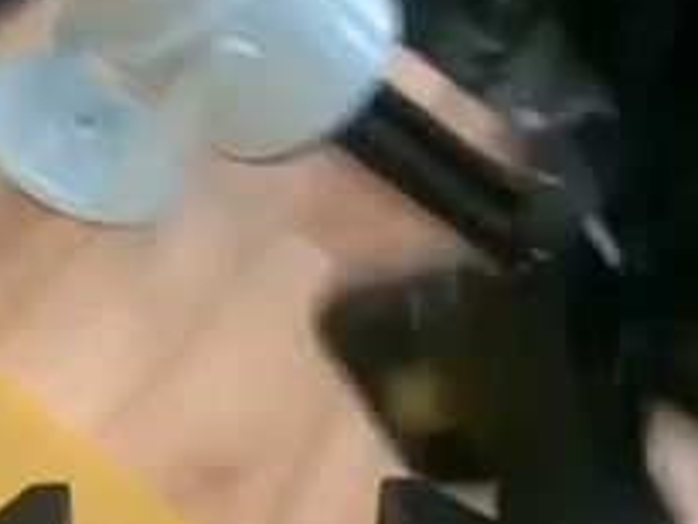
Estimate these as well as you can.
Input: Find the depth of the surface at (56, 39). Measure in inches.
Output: 21.5
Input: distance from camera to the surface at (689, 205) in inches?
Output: 8.0
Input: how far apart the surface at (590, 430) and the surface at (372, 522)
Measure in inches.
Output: 11.0
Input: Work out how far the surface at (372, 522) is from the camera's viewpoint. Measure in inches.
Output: 18.4
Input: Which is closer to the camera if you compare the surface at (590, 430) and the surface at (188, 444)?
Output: surface at (590, 430)
